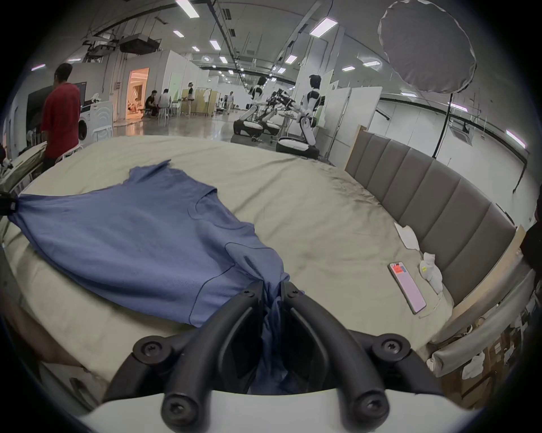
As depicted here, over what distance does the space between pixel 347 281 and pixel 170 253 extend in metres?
0.327

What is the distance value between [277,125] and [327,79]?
2.499 m

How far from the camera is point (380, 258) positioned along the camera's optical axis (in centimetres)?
37.9

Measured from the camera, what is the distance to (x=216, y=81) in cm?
523.3

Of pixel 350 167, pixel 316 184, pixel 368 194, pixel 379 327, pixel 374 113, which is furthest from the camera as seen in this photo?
pixel 374 113

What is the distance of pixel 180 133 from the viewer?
122.22 inches

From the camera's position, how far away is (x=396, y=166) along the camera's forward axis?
0.629 m

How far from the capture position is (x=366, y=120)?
2021 millimetres

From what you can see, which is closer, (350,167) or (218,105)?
(350,167)

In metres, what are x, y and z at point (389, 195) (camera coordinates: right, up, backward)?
(0.610, 0.110, -0.680)

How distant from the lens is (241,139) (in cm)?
326.3

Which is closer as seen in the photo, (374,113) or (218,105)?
(374,113)

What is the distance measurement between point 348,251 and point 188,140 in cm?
101.7

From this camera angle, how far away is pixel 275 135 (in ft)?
15.331

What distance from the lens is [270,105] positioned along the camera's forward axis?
130.65 inches

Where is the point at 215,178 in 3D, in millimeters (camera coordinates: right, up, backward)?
(-180, 124, -498)

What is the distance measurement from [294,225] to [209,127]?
484.3cm

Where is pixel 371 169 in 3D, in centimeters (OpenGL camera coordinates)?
(60.6, 28.2, -82.5)

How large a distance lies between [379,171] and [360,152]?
25.6 centimetres

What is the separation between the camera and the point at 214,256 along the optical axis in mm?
217

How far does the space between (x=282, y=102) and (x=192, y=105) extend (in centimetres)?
564.8

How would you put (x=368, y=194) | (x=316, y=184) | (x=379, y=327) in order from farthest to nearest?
(x=368, y=194), (x=316, y=184), (x=379, y=327)

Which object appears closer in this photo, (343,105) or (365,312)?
(365,312)
